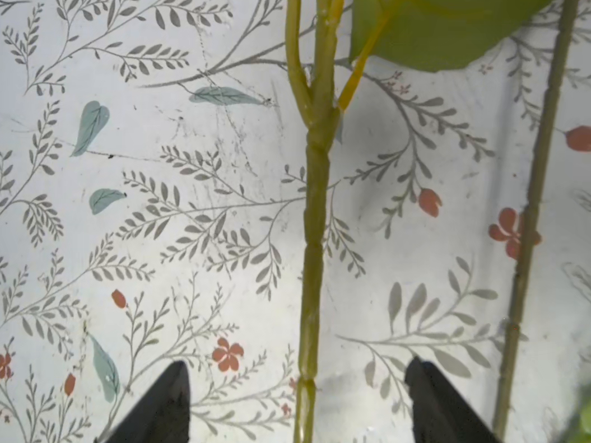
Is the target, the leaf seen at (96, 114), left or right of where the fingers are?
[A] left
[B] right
A
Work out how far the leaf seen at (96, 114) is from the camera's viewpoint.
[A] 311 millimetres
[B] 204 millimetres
B
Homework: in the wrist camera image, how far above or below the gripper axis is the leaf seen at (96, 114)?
20 millimetres up.
